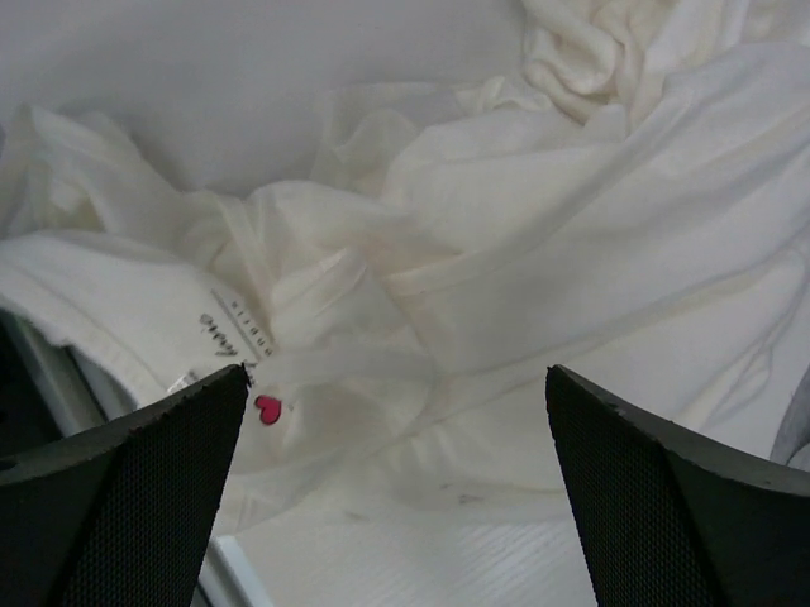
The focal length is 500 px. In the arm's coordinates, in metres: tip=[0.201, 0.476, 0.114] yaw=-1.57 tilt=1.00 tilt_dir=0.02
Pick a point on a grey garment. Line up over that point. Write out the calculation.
Grey garment: at (791, 445)
Going straight down, the gripper lands at: (397, 374)
Error right in the image ≈ 0.188 m
Error up in the image ≈ -0.034 m
Image right, in the arm's axes = (cos(yaw), sin(yaw)) = (cos(-1.57), sin(-1.57)) = (0.001, -1.000)
Image up, in the arm's axes = (-sin(yaw), cos(yaw)) = (1.000, 0.001)
Move = error right × image right + error up × image up = 0.188 × (0.001, -1.000) + (-0.034) × (1.000, 0.001) = (-0.034, -0.188) m
Goal = tip + move = (0.201, 0.476) + (-0.034, -0.188) = (0.167, 0.288) m
Distance to move = √((-0.034)² + (-0.188)²) = 0.191 m
Lined up before the move (within 0.02 m)? 0.191 ≥ 0.02, so no
